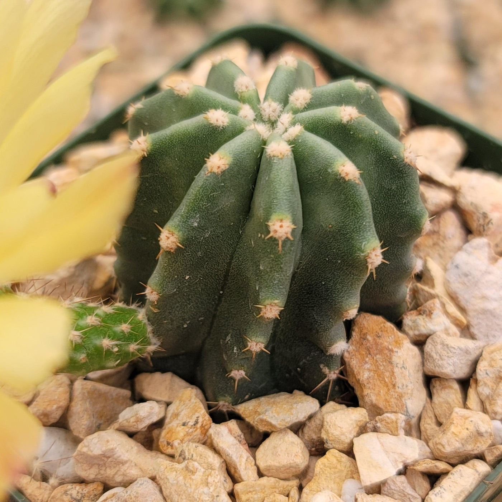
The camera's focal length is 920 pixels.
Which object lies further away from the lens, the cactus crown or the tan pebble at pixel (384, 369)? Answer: the tan pebble
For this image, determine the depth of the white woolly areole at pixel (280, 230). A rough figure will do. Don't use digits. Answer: thirteen centimetres
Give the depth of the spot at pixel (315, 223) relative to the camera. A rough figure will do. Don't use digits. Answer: fourteen centimetres
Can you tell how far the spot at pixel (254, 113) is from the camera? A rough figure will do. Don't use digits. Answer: fourteen centimetres
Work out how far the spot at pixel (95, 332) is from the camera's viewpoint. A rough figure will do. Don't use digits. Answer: fourteen centimetres
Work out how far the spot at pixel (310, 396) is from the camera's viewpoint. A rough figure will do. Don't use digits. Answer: sixteen centimetres
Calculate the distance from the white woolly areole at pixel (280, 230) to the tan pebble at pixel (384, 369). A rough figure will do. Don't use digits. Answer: four centimetres
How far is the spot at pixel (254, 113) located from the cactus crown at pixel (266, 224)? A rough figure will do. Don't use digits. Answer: two centimetres
